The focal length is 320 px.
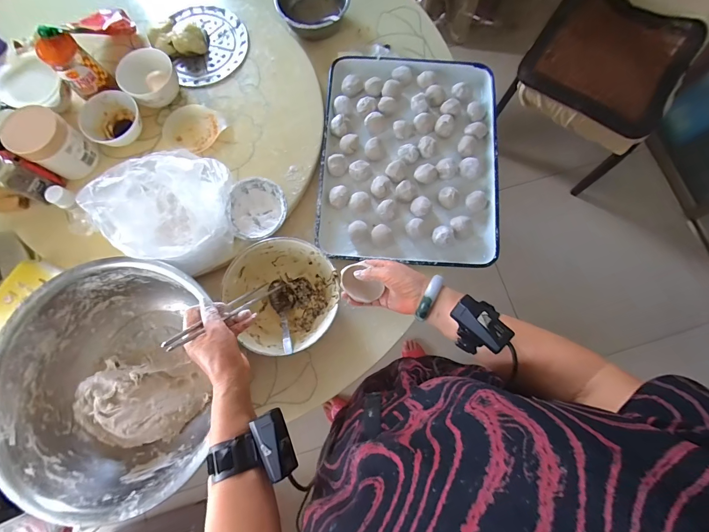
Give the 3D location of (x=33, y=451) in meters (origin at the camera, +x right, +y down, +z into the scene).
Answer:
(-0.506, 0.292, 0.511)

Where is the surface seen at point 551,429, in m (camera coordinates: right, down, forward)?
(0.140, 0.115, 0.229)

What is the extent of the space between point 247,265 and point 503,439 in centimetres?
49.6

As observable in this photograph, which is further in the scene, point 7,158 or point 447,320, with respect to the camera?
point 7,158

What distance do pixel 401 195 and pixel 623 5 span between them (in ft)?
4.117

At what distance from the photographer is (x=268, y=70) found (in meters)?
0.711

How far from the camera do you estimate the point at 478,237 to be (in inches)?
26.38

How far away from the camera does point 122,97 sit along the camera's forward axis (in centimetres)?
65.3

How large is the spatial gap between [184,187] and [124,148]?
0.950ft

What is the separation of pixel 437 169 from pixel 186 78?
1.904 feet

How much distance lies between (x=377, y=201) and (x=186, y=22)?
1.925 ft

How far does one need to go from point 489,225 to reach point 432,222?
116 mm

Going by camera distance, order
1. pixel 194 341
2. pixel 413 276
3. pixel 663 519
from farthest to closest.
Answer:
1. pixel 413 276
2. pixel 194 341
3. pixel 663 519

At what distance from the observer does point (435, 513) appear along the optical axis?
0.211 metres

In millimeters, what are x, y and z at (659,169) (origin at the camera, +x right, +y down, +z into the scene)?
(1449, -457, 1536)

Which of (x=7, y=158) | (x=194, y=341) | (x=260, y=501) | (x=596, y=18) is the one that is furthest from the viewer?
(x=596, y=18)

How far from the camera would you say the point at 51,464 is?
51.3cm

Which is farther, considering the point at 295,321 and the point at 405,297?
the point at 295,321

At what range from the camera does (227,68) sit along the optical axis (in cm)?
71.0

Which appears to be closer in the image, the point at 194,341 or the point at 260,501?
the point at 260,501

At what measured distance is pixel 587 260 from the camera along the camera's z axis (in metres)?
1.591

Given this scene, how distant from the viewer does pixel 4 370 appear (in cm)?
51.5

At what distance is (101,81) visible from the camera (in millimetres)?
654
